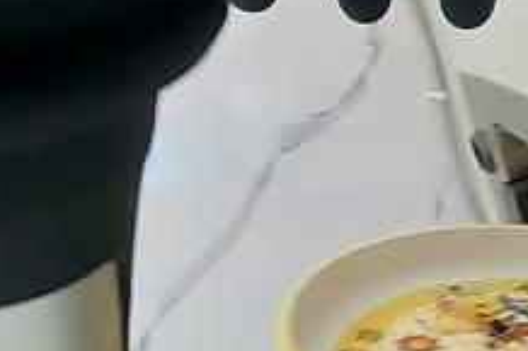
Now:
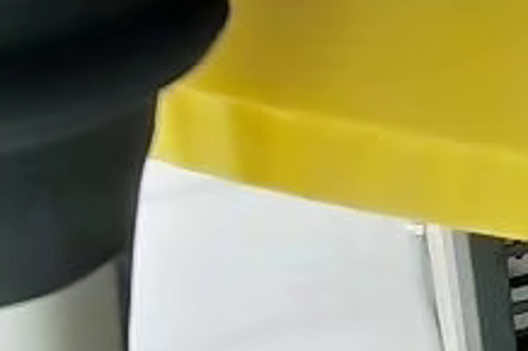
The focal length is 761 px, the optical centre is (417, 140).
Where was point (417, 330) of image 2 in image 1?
out of view
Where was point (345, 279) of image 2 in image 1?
out of view
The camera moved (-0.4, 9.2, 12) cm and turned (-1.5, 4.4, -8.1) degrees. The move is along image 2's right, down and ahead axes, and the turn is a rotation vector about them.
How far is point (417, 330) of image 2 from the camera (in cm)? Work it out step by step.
Same point in image 1: out of view, so can't triangulate
Depth by eye ≈ 54.2 cm
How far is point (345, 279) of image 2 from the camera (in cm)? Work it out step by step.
Same point in image 1: out of view, so can't triangulate
Depth by eye ≈ 52.5 cm
